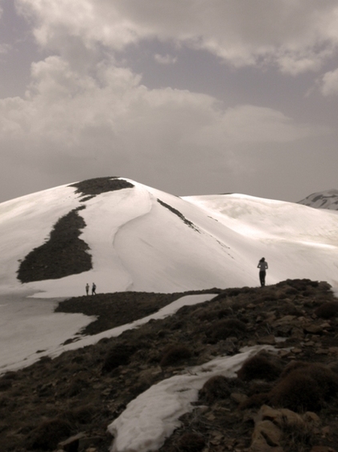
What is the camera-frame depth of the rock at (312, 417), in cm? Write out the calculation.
Edges: (302, 414), (320, 421)
Physical size parallel to the image plane ≈ 36.2 cm
Size in pixels = √((320 - 302)² + (421 - 414)²) = 19 px
Focal length ≈ 350 px
Depth = focal length × physical size / size in pixels = 350 × 36.2 / 19 = 666.8 cm
